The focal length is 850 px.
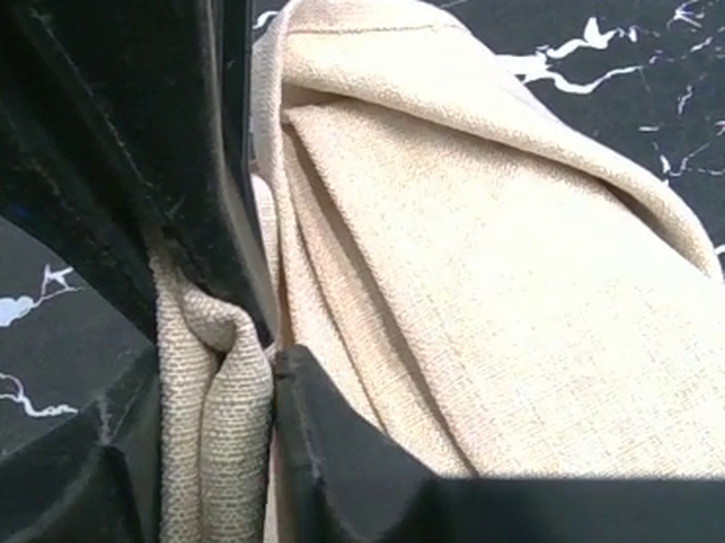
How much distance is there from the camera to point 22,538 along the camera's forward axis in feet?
0.20

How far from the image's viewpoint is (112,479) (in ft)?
0.28

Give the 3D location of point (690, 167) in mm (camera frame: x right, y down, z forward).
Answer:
(85, -27, 231)

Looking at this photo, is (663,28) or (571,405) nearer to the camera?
(571,405)

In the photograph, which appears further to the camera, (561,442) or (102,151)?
(561,442)

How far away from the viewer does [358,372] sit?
0.610 ft

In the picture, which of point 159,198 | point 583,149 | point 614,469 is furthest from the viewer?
point 583,149

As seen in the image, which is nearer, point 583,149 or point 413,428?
point 413,428

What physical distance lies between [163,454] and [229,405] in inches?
0.46

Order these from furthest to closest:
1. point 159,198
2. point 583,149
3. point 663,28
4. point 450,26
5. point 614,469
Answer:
point 663,28, point 450,26, point 583,149, point 614,469, point 159,198

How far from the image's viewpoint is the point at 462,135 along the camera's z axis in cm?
20.6

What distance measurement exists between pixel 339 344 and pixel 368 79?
6.4cm

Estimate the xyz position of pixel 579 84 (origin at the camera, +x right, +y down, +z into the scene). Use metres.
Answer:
(0.061, -0.053, 0.248)

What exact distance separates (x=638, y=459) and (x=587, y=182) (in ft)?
0.21

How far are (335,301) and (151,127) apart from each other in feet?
0.33

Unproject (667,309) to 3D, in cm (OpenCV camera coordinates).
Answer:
(6.4, 0.8, 19.0)

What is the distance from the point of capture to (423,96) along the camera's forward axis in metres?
0.20

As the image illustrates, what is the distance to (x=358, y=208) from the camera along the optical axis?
19.7 cm

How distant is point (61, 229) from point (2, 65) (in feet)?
0.08

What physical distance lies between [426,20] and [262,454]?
0.454ft

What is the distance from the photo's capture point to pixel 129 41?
0.08 m

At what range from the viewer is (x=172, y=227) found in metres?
0.11

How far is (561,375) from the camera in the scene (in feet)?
0.60
